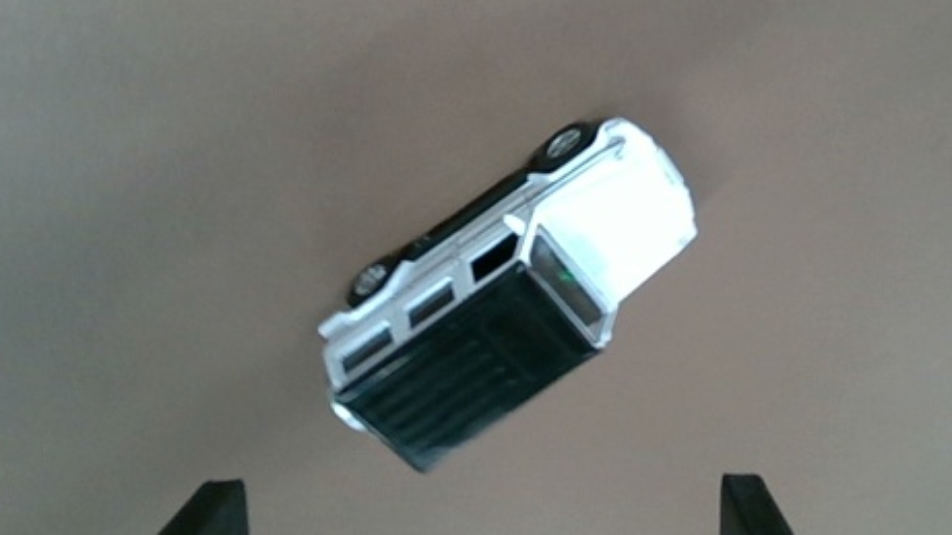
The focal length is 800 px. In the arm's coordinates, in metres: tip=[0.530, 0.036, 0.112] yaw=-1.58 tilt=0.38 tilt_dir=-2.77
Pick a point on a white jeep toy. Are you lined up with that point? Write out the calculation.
White jeep toy: pixel (509, 296)
Spot straight below the gripper: (461, 280)
Error right in the image ≈ 0.013 m
Error up in the image ≈ -0.002 m
Image right, in the arm's axes = (cos(yaw), sin(yaw)) = (cos(-1.58), sin(-1.58)) = (-0.009, -1.000)
Image up, in the arm's axes = (-sin(yaw), cos(yaw)) = (1.000, -0.009)
Move = error right * image right + error up * image up = 0.013 * (-0.009, -1.000) + (-0.002) * (1.000, -0.009) = (-0.002, -0.013) m
Goal = tip + move = (0.530, 0.036) + (-0.002, -0.013) = (0.528, 0.023) m
Distance to move = sqrt((-0.002)^2 + (-0.013)^2) = 0.013 m
Lined up (within 0.02 m)? 0.013 < 0.02, so yes
